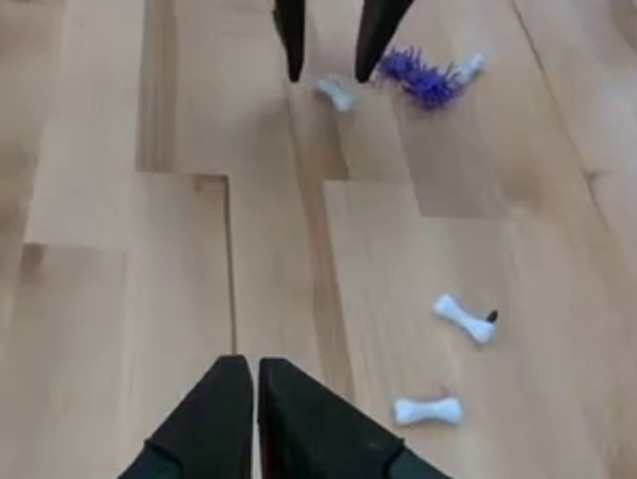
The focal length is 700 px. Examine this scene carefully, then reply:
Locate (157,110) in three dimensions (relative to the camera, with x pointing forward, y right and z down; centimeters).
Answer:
(33.8, -8.0, -6.4)

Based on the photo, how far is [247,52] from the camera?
0.380 m

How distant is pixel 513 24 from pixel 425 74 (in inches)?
3.55

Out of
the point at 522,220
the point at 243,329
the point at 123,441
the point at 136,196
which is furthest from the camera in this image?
the point at 522,220

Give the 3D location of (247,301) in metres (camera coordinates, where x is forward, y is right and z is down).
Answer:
(0.278, -0.029, 0.025)

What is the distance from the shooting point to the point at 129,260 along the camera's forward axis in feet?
0.914

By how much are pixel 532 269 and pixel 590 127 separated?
111 mm

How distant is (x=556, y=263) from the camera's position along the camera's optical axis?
0.327 metres

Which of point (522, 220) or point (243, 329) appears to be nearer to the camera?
point (243, 329)

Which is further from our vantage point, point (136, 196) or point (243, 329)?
point (136, 196)

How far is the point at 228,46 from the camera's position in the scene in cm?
38.1

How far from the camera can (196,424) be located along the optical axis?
0.256 ft

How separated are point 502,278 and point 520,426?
6.9cm

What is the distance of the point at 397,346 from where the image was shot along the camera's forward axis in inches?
11.04

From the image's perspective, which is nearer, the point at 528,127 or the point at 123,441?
the point at 123,441

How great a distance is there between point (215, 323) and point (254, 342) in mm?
17

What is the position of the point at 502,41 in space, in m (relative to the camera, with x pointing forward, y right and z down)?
(0.430, 0.103, -0.113)

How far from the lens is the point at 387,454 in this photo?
7.4 centimetres

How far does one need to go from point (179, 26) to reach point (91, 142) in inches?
4.05

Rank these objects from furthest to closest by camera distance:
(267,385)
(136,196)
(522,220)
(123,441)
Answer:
(522,220) > (136,196) > (123,441) > (267,385)

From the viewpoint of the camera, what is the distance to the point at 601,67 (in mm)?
431

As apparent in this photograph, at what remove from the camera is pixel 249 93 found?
0.359m

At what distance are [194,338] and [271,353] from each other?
3.0cm
